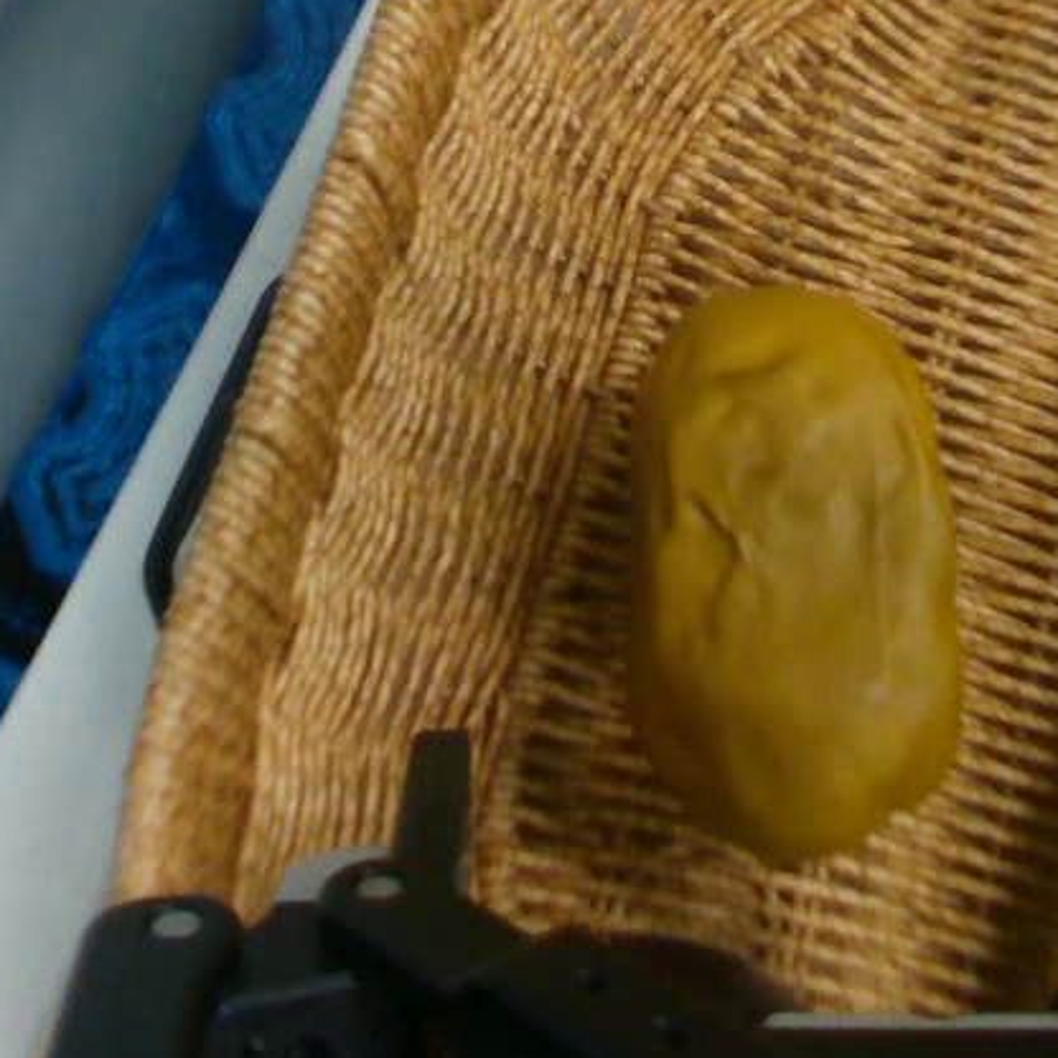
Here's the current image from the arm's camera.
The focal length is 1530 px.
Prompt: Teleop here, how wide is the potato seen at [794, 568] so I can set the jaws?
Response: Probably around 5 centimeters.

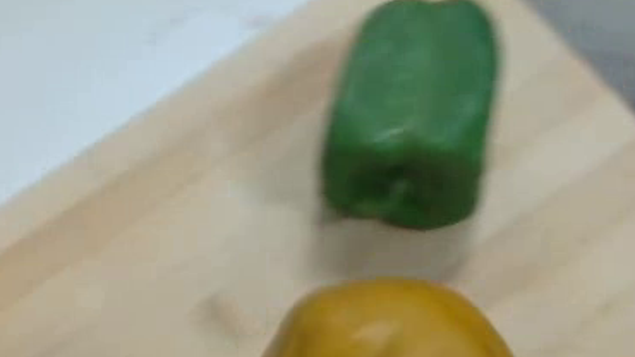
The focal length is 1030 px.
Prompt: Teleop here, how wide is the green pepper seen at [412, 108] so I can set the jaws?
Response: Probably around 6 centimeters.

